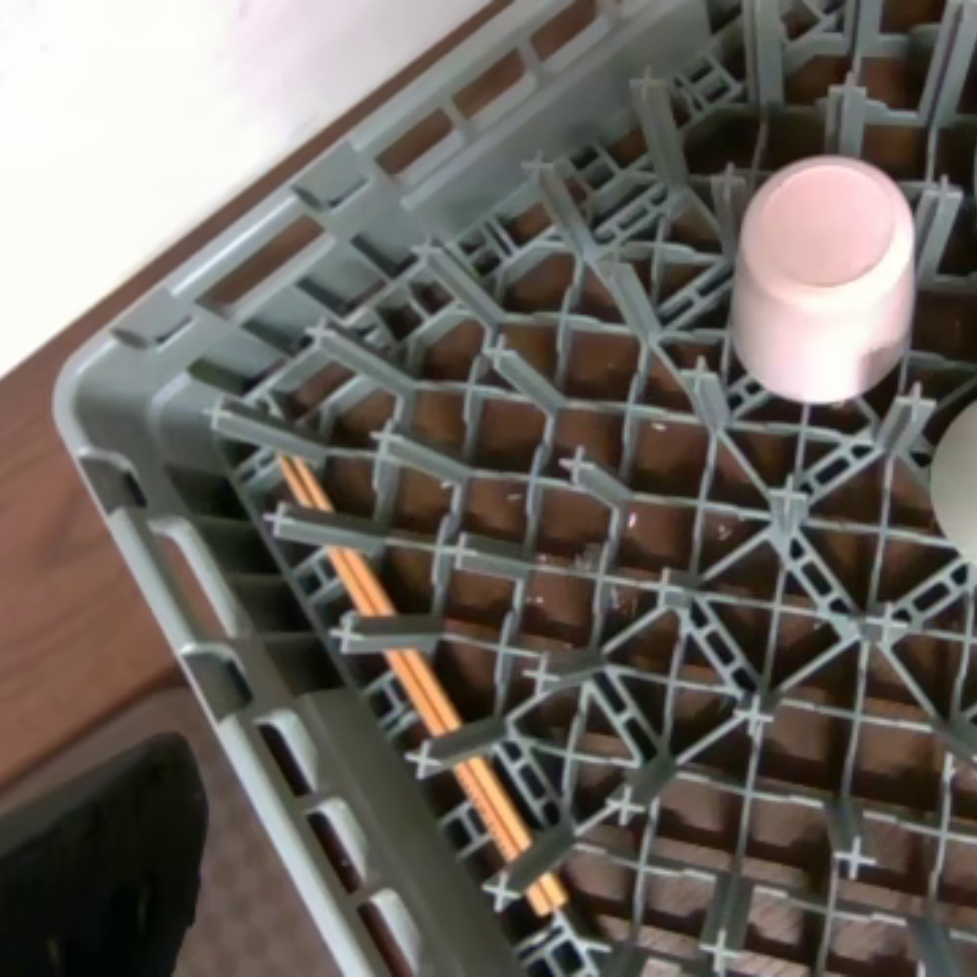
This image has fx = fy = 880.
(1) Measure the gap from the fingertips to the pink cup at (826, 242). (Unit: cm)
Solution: ~23.9 cm
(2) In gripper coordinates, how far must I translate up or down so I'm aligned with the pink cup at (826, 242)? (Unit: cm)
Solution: up 2.3 cm
